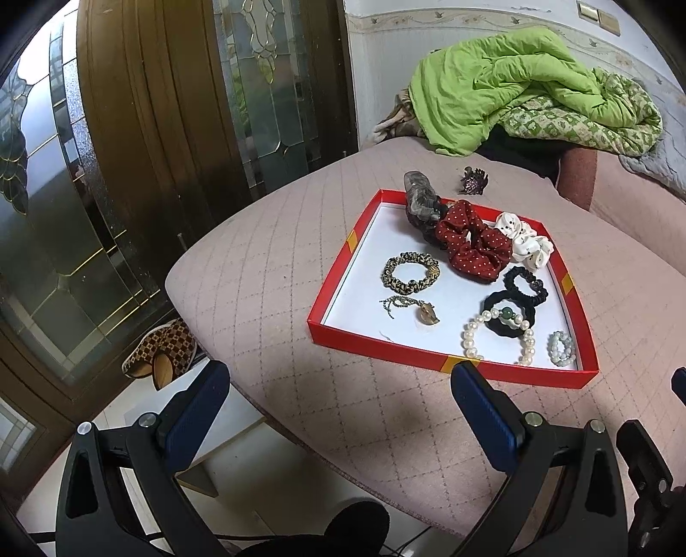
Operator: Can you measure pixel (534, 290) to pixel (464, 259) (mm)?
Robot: 98mm.
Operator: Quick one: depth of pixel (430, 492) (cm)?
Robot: 13.9cm.
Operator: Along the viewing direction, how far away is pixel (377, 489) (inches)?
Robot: 6.1in.
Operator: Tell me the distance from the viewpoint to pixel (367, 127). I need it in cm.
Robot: 105.8cm.
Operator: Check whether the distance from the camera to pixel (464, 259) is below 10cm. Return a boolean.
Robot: False
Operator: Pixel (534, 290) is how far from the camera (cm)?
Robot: 24.3cm.
